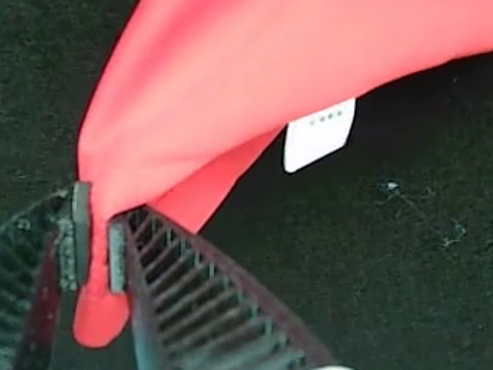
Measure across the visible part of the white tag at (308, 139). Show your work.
Physical span ≈ 2.3 cm
Edge pixels: (284, 152), (353, 117)
Span in pixels = √((353 − 284)² + (152 − 117)²) = 77 px
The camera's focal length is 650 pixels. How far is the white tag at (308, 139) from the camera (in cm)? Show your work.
Depth = focal length × physical span ÷ span in pixels = 650 × 2.3 ÷ 77 = 19.4 cm
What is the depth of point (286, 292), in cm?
21.2
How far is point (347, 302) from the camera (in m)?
0.214
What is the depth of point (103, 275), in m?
0.136
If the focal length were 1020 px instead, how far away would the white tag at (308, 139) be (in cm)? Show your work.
Depth = focal length × physical span ÷ span in pixels = 1020 × 2.3 ÷ 77 = 30.5 cm
